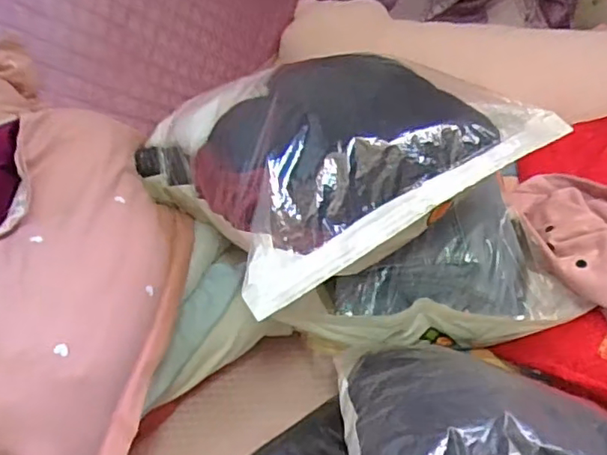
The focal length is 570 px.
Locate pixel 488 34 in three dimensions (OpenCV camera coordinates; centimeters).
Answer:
(40.7, -42.6, 126.8)

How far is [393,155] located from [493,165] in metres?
0.118

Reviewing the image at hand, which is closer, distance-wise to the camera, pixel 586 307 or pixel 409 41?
pixel 586 307

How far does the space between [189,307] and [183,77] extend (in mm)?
514

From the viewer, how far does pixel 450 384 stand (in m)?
0.639

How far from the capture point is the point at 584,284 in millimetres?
735

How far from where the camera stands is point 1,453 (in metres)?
0.548

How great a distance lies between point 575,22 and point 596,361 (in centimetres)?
102.6

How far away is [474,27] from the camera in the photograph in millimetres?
1271

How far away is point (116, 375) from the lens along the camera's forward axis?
25.90 inches

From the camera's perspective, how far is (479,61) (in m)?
1.219

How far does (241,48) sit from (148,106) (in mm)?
253

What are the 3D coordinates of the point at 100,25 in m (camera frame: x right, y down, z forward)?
(-0.339, -0.338, 0.958)

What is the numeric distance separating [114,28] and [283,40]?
0.421m

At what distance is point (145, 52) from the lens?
1039 millimetres

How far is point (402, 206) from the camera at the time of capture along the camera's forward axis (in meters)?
0.637

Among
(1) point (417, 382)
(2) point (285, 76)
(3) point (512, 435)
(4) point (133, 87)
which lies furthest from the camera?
(4) point (133, 87)

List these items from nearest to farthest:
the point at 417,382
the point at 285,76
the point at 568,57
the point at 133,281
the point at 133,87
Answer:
the point at 417,382 → the point at 133,281 → the point at 285,76 → the point at 133,87 → the point at 568,57

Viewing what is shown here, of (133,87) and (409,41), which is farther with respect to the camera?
(409,41)

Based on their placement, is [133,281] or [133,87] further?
[133,87]

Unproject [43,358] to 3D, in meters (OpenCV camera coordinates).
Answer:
(-0.267, 0.135, 0.588)

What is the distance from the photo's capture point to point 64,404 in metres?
0.593

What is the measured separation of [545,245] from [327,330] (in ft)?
1.046
